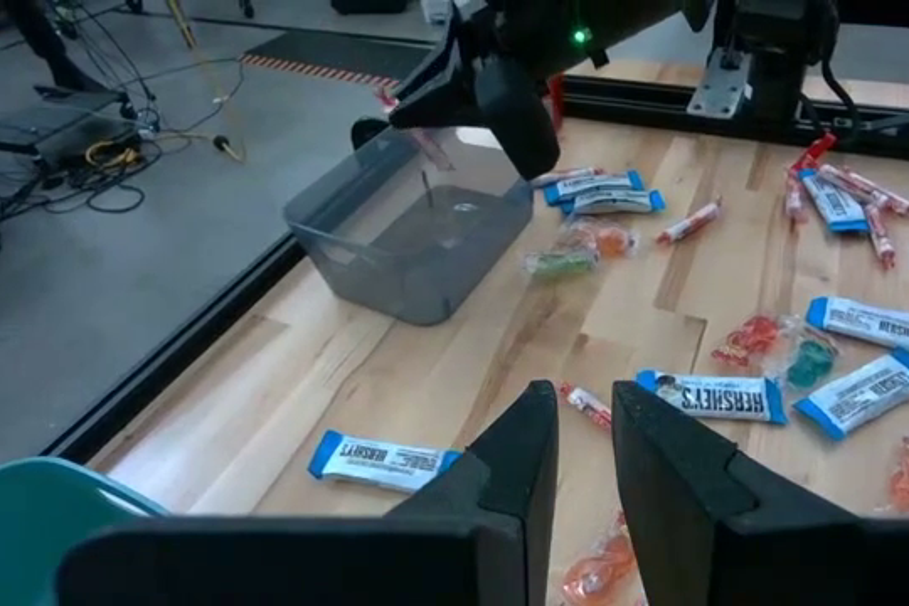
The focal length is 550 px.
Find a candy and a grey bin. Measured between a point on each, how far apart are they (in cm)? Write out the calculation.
Candy: pixel (884, 384), depth ≈ 34.6 cm
Grey bin: pixel (404, 224), depth ≈ 52.5 cm
Gap across the image ≈ 37.2 cm
Depth gap = 52.5 - 34.6 = 17.9 cm
Straight-line distance = √(gap across the image² + depth gap²) = √(37.2² + 17.9²) = 41.3 cm
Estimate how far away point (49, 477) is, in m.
0.274
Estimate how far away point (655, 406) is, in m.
0.092
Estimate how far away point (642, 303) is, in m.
0.430
